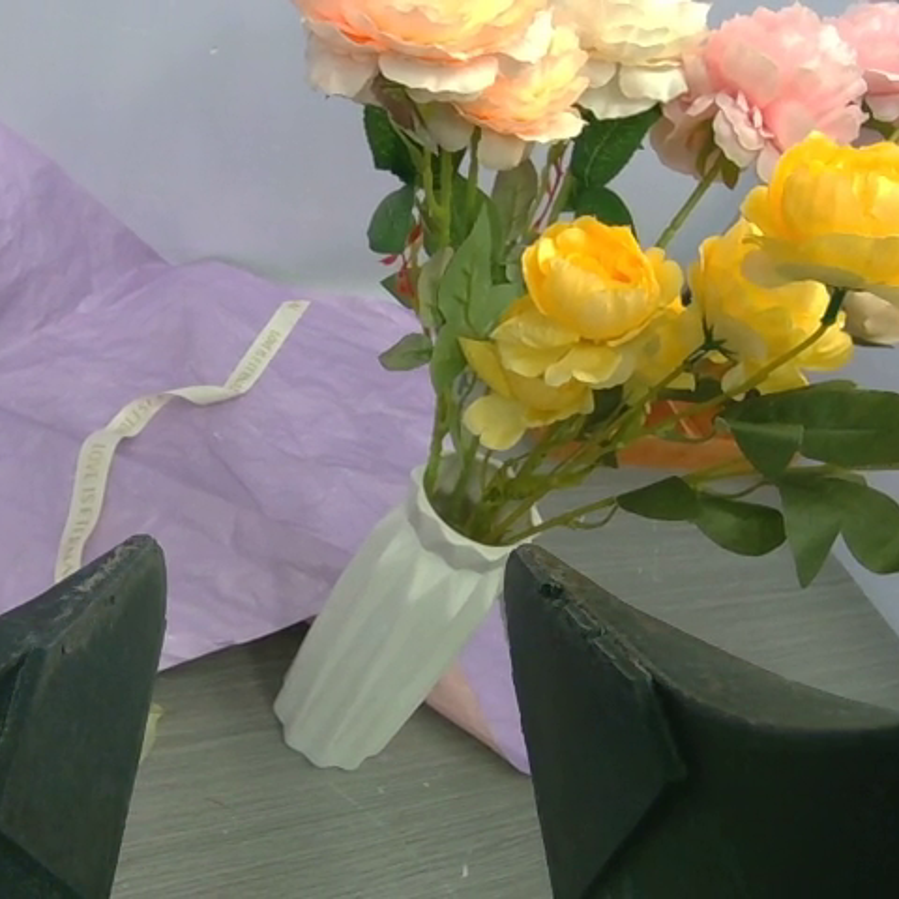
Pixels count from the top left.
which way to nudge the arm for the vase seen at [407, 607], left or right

right

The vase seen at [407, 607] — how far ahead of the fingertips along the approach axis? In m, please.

0.12m

